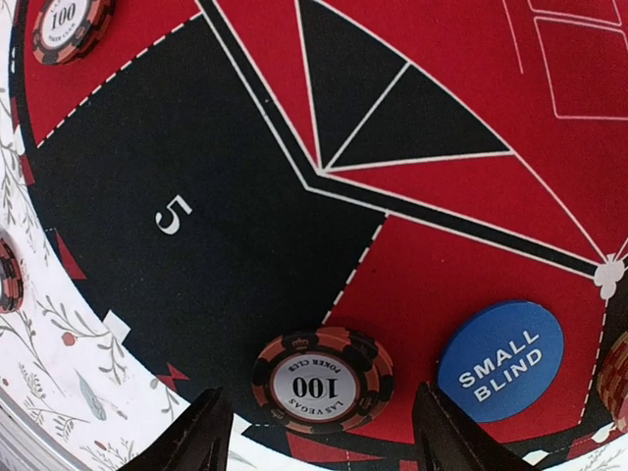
> Depth reading at the spot at pixel 158,432 in centimetres? Format: JSON
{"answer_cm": 12}
> In this image, is the brown chip at 323,381 over 4 cm away from the camera? Format: JSON
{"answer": true}
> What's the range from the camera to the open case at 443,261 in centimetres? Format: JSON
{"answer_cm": null}
> Find the mat. Give the pixel, then the depth in centimetres. Format: JSON
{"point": [197, 295], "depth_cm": 10}
> In this image, is the spot at pixel 532,281 over 20 cm away from the camera? Format: JSON
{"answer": false}
